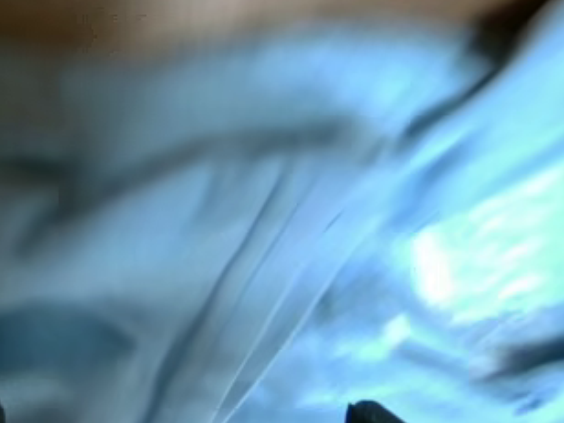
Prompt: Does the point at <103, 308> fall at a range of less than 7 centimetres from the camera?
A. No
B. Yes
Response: A.

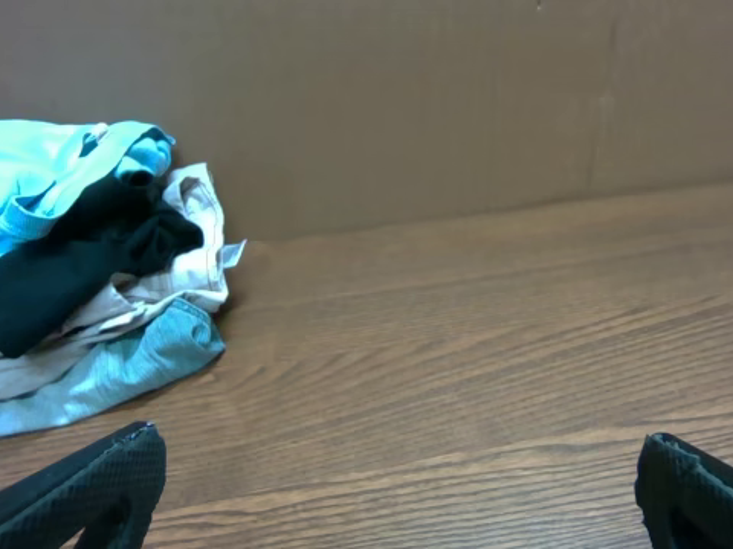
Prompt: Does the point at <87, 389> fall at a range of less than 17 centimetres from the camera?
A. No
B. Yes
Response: A.

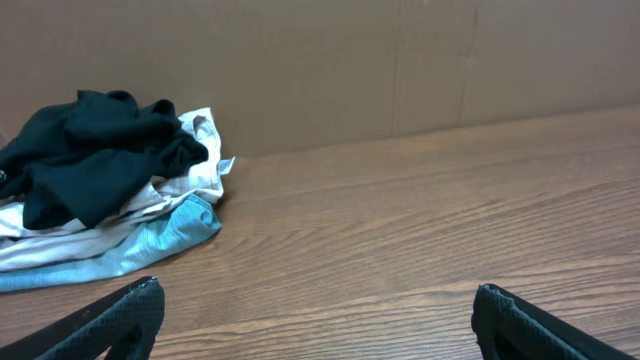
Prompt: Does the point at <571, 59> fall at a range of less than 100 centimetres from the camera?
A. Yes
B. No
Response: A.

